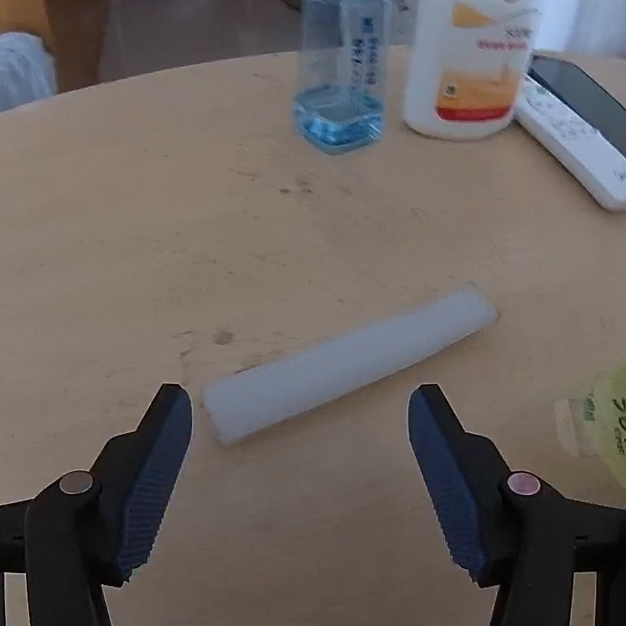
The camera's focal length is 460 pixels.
Q: I'm curious how wide the white foam stick at x=255, y=399 is.
A: It measures about 1.9 cm.
Q: Find the distance between the white foam stick at x=255, y=399 and the camera.
A: Somewhere near 14.2 cm.
Q: Tell me which of the remote at x=583, y=150 and the small blue bottle at x=346, y=16 is more distant from the lens.
A: The remote is the more distant one.
Q: how far is it the remote at x=583, y=150 to the white foam stick at x=255, y=399
A: About 22.8 cm apart.
